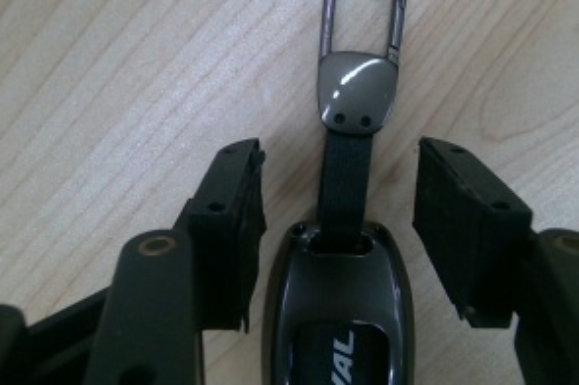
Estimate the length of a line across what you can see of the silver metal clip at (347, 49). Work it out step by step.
Physical span ≈ 2.0 cm
Endpoints: (321, 47), (397, 55)
Apparent span = √((397 - 321)² + (55 - 47)²) = 76 px
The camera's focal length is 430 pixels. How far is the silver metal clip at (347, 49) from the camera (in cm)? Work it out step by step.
Depth = focal length × physical span / apparent span = 430 × 2.0 / 76 = 11.3 cm
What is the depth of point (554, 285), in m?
0.059
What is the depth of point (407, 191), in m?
0.122
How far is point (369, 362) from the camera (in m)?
0.107
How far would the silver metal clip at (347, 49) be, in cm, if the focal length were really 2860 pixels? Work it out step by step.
Depth = focal length × physical span / apparent span = 2860 × 2.0 / 76 = 75.3 cm
